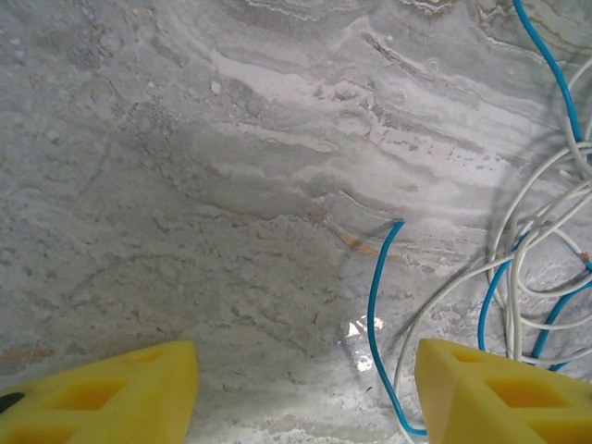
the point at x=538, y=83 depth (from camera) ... 13 centimetres
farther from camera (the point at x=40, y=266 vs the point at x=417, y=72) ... the point at x=417, y=72
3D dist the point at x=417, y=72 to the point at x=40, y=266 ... 11 centimetres
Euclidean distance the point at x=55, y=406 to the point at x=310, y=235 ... 7 centimetres
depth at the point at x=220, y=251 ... 9 centimetres
